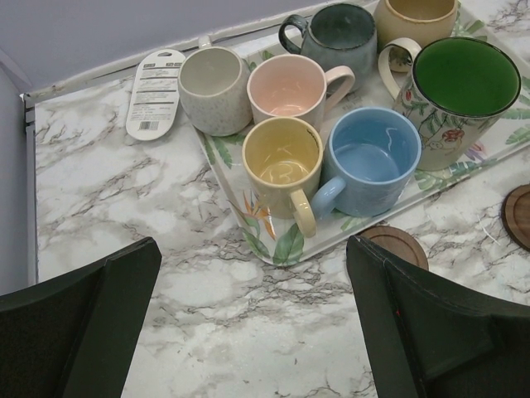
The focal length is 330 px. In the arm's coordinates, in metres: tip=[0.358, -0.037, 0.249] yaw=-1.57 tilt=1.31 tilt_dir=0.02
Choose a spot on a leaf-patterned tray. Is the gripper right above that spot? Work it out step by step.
Leaf-patterned tray: at (277, 240)
Going straight down, the gripper lands at: (277, 307)
Error right in the picture ~ 0.001 m
Error up in the picture ~ 0.076 m
Picture right, in the arm's axes = (cos(yaw), sin(yaw)) = (cos(-1.57), sin(-1.57)) = (0.001, -1.000)
Picture up, in the arm's axes = (-sin(yaw), cos(yaw)) = (1.000, 0.001)
Move = error right * picture right + error up * picture up = 0.001 * (0.001, -1.000) + 0.076 * (1.000, 0.001) = (0.076, -0.001) m
New position = tip + move = (0.358, -0.037) + (0.076, -0.001) = (0.434, -0.038) m
Length of the move = sqrt(0.076**2 + (-0.001)**2) = 0.076 m
Lined up (within 0.02 m)? 0.076 >= 0.02, so no
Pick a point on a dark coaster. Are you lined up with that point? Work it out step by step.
Dark coaster: at (516, 205)
Going straight down, the gripper lands at: (277, 307)
Error right in the picture ~ 0.284 m
Error up in the picture ~ 0.109 m
Picture right, in the arm's axes = (cos(yaw), sin(yaw)) = (cos(-1.57), sin(-1.57)) = (0.001, -1.000)
Picture up, in the arm's axes = (-sin(yaw), cos(yaw)) = (1.000, 0.001)
Move = error right * picture right + error up * picture up = 0.284 * (0.001, -1.000) + 0.109 * (1.000, 0.001) = (0.109, -0.284) m
New position = tip + move = (0.358, -0.037) + (0.109, -0.284) = (0.467, -0.321) m
Length of the move = sqrt(0.109**2 + (-0.284)**2) = 0.304 m
Lined up (within 0.02 m)? 0.304 >= 0.02, so no
